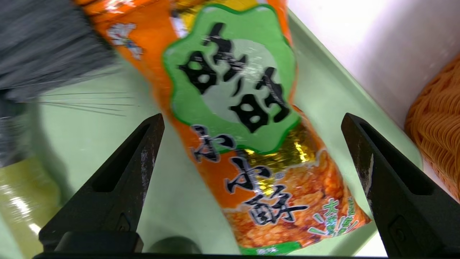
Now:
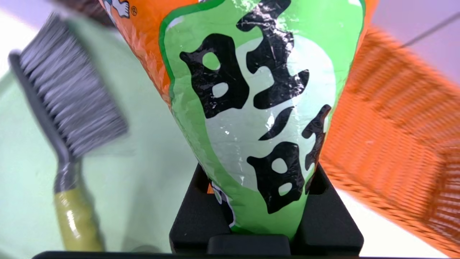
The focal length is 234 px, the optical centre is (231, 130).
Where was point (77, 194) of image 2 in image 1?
[30, 167]
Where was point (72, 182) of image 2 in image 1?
[13, 150]
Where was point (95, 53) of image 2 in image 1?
out of view
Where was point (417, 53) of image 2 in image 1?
out of view
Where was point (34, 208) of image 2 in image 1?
out of view
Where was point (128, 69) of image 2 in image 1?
out of view
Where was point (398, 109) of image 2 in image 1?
out of view
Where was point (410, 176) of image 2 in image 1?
out of view
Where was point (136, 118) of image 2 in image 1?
hidden
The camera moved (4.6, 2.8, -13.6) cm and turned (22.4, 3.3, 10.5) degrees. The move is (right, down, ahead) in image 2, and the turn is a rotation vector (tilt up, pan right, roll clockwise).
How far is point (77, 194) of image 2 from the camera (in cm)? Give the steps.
Same point in image 1: (30, 167)
Lens distortion: small
Corrected for the turn = (30, 167) rotated by (-22.4, -3.3, -10.5) degrees = (-17, 330)
Parallax in y = 330 - 194 = 136 px
Pixels from centre = 330 - 130 = 200 px
Depth = (focal length × move down - pixels from centre × move ahead) / parallax = (234 × 2.8 - 200 × (-13.6)) / 136 = (655.2 - (-2720)) / 136 = 3375.2 / 136 = 24.8 cm
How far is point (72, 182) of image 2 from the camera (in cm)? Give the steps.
Same point in image 1: (13, 150)
Lens distortion: small
Corrected for the turn = (13, 150) rotated by (-22.4, -3.3, -10.5) degrees = (-36, 309)
Parallax in y = 309 - 182 = 127 px
Pixels from centre = 309 - 130 = 179 px
Depth = (focal length × move down - pixels from centre × move ahead) / parallax = (234 × 2.8 - 179 × (-13.6)) / 127 = (655.2 - (-2434.4)) / 127 = 3089.6 / 127 = 24.3 cm
